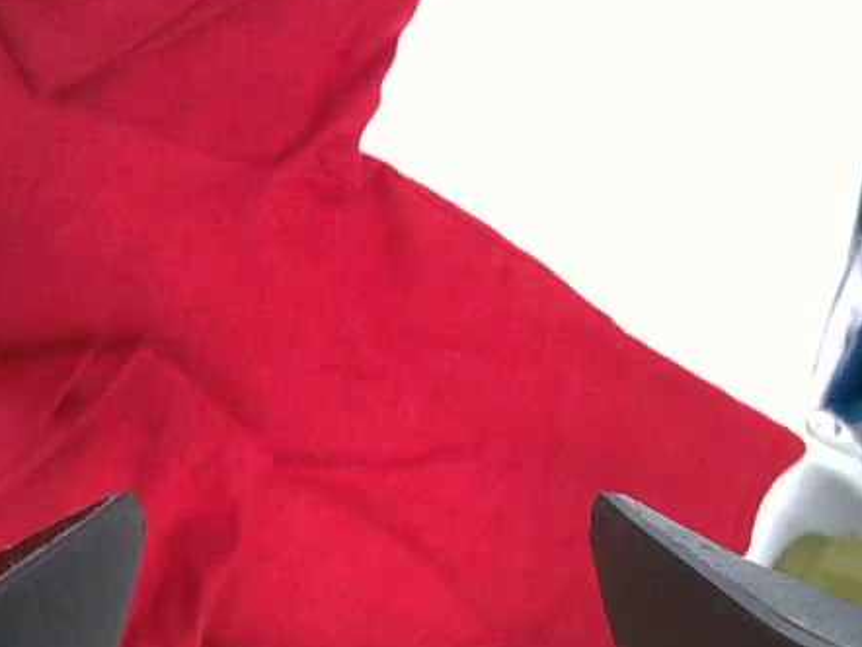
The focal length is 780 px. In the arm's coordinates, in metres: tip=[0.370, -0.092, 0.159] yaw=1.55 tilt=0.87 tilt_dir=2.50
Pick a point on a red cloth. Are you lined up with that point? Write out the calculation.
Red cloth: pixel (139, 273)
Where the gripper would land if lowered straight down: (106, 392)
Gap right in the image: about 0.015 m
Gap up in the image: about 0.041 m
Image right, in the arm's axes = (cos(yaw), sin(yaw)) = (cos(1.55), sin(1.55)) = (0.021, 1.000)
Image up, in the arm's axes = (-sin(yaw), cos(yaw)) = (-1.000, 0.021)
Move = gap right * image right + gap up * image up = 0.015 * (0.021, 1.000) + 0.041 * (-1.000, 0.021) = (-0.041, 0.016) m
Target = tip + move = (0.370, -0.092) + (-0.041, 0.016) = (0.329, -0.076) m
Length of the move = sqrt((-0.041)^2 + 0.016^2) = 0.044 m
Lined up (within 0.02 m)? 0.044 >= 0.02, so no
